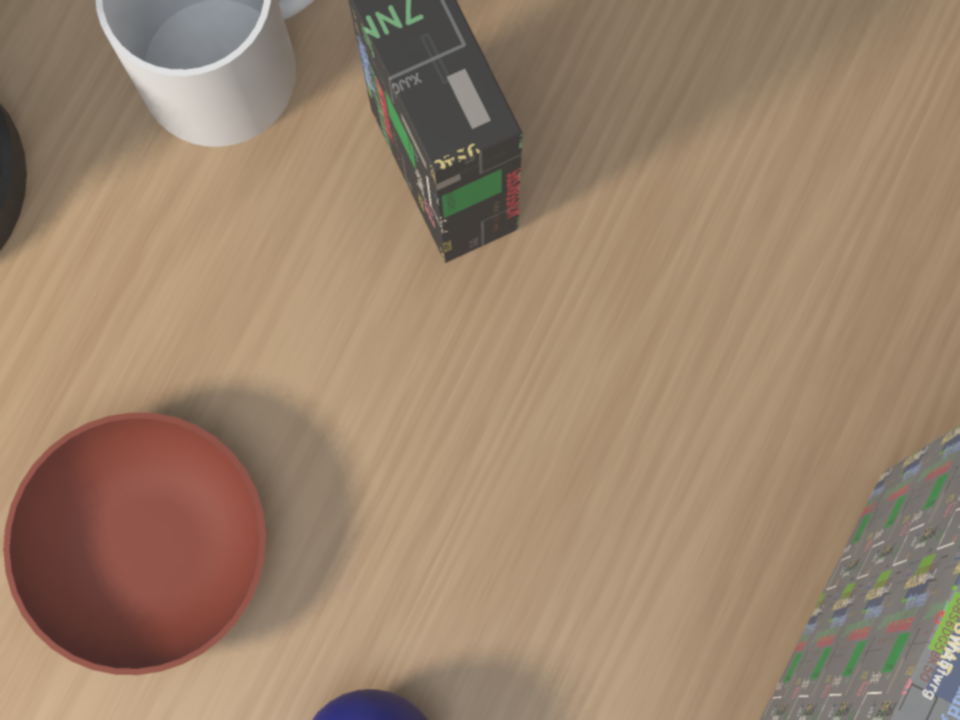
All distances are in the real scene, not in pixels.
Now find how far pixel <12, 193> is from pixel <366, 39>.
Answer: 8.9 inches
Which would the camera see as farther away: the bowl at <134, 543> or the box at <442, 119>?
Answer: the bowl
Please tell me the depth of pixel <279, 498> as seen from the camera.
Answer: 35.6 inches
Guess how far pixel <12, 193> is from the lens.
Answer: 35.8 inches
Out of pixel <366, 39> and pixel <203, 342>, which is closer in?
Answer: pixel <366, 39>
